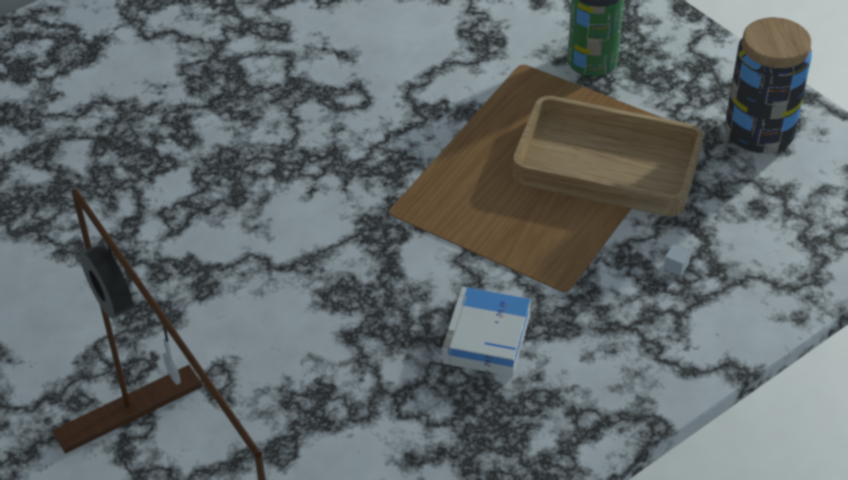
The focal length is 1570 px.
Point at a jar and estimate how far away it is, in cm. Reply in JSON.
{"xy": [768, 84], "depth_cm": 183.7}
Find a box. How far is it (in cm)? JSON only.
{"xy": [486, 331], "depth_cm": 169.5}
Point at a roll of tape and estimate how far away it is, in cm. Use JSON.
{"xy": [106, 281], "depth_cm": 138.5}
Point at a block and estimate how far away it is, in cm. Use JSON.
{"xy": [677, 260], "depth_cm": 177.4}
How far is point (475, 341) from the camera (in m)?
1.686
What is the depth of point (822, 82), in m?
3.129
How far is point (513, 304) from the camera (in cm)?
172.1
